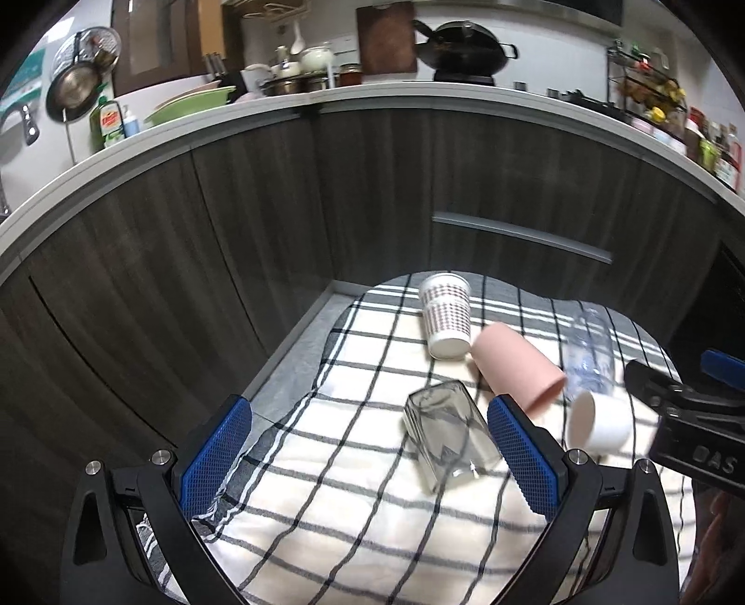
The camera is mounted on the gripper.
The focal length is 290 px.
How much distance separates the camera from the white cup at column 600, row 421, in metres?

I'd estimate 0.197 m.

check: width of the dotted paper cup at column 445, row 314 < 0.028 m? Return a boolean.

false

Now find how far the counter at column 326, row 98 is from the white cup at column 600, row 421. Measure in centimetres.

roughly 94.5 cm

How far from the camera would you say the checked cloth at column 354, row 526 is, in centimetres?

Depth: 21.2 cm.

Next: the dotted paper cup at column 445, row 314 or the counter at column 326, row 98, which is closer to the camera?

The dotted paper cup is closer to the camera.

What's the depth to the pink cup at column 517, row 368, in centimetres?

The pink cup at column 517, row 368 sits about 26.4 cm away.

